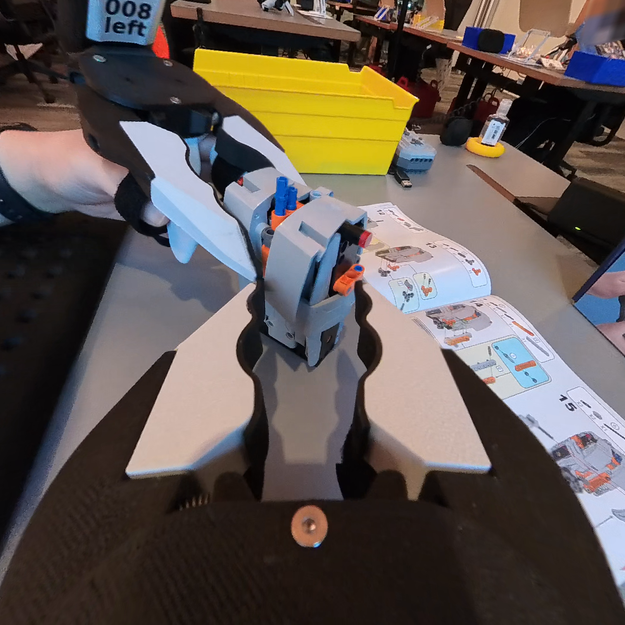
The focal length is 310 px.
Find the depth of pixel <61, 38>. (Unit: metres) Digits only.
0.174

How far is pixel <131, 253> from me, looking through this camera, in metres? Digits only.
0.285

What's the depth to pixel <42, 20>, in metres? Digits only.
2.436

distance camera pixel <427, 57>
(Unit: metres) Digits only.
2.732

